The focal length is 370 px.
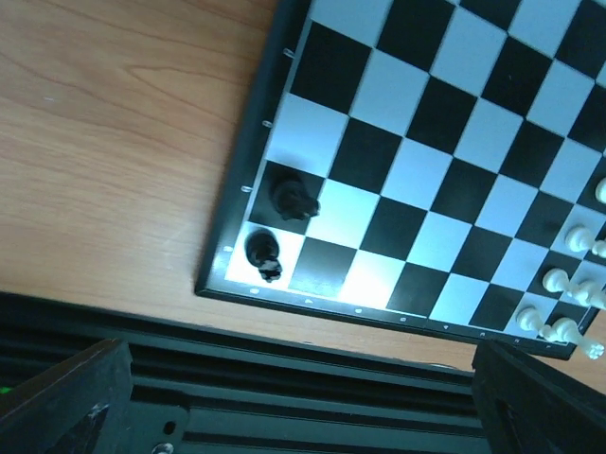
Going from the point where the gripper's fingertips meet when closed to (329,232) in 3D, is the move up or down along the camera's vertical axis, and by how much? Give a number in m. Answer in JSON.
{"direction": "up", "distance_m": 0.033}

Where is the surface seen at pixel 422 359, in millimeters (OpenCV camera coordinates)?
(89, 94, 265)

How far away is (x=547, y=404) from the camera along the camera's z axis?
66 mm

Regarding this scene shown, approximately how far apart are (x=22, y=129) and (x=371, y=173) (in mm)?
161

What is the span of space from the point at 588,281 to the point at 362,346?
163 millimetres

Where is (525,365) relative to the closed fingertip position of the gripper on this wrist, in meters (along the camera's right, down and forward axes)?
(0.045, -0.006, -0.021)

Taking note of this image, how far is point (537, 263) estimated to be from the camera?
0.236 metres

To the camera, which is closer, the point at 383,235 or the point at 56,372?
the point at 56,372

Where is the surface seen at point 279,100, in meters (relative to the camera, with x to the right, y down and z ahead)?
(-0.009, -0.058, 0.166)

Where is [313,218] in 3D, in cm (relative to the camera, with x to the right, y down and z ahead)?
(0.7, -0.5, 19.0)

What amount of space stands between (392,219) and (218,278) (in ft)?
0.319

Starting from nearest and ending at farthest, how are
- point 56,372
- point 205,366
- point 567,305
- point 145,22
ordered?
point 56,372
point 145,22
point 205,366
point 567,305

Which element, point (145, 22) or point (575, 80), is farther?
point (575, 80)

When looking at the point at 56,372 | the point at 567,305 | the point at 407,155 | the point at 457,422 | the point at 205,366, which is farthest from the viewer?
the point at 457,422

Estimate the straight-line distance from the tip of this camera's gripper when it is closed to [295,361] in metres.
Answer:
0.157

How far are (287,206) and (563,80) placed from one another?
16.4cm

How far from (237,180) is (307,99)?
0.049 meters

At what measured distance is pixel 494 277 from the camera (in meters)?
0.232

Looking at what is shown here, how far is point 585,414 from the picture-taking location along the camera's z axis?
0.058m

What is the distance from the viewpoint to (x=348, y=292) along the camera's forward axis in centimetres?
21.0

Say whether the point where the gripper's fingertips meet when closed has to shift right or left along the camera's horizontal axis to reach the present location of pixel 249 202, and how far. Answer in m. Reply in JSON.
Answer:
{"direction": "left", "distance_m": 0.025}

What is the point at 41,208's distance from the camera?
17.3 centimetres

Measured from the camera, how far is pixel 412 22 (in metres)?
0.168

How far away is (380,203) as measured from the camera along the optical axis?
0.641ft

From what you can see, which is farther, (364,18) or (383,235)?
(383,235)

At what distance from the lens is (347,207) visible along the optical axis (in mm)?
192

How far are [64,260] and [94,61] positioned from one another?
0.096 metres
